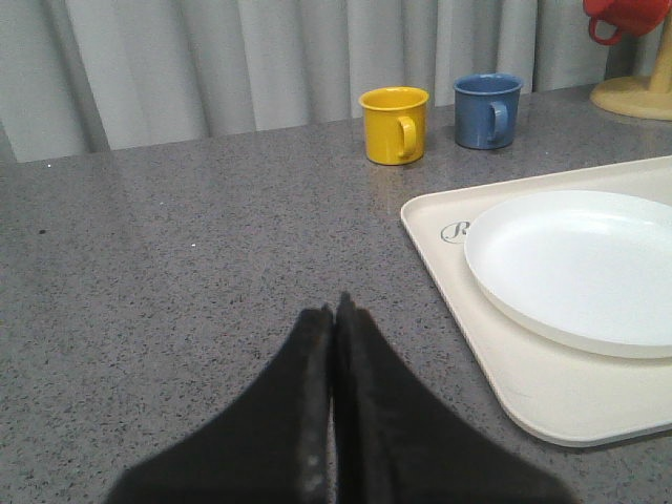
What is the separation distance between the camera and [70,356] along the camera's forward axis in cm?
36.0

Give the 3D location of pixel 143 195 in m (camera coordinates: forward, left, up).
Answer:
(0.578, 0.216, 0.037)

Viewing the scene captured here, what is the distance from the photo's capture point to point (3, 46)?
0.627m

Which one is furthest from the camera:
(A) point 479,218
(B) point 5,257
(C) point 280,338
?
(B) point 5,257

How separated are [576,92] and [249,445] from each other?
81.9cm

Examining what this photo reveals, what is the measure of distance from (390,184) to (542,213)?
0.161m

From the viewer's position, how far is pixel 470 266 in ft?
1.236

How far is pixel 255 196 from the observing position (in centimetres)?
55.2

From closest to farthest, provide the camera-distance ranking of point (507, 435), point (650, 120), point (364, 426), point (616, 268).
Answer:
point (364, 426) < point (507, 435) < point (616, 268) < point (650, 120)

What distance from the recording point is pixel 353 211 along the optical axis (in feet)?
1.661

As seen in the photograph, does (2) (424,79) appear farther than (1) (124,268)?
Yes

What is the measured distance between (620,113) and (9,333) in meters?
0.710

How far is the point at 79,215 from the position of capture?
0.548 metres

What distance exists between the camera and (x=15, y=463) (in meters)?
0.288

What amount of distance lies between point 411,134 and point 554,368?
0.310m

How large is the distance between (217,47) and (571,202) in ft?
1.579

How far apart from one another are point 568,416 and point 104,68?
0.641m

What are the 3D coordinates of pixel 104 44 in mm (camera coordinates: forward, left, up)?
(645, 289, 229)

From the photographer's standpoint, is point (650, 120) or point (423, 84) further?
point (423, 84)

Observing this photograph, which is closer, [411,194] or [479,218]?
[479,218]

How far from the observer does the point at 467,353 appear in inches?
13.05

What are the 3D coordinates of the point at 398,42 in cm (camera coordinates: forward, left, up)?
(71.8, -8.5, 25.8)

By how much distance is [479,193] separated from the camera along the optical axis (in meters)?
0.497
